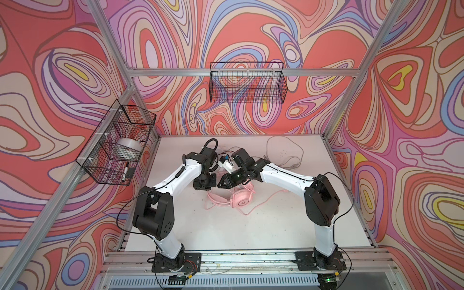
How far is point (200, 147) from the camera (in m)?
0.755
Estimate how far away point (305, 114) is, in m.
1.177
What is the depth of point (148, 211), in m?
0.495
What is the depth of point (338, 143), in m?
1.152
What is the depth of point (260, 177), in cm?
65.0
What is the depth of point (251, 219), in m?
0.865
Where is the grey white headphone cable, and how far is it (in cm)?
(302, 154), 114.1 cm
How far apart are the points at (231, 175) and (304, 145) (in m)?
0.663
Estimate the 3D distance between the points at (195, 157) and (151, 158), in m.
0.662
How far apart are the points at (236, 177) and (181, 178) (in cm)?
27.8
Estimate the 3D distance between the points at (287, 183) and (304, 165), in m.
0.582
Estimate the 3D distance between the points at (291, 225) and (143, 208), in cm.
68.5
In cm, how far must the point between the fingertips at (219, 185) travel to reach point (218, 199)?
6.7
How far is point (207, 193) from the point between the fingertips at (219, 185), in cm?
6.7
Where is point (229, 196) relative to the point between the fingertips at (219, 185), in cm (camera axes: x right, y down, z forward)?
4.9, 4.1, -3.6
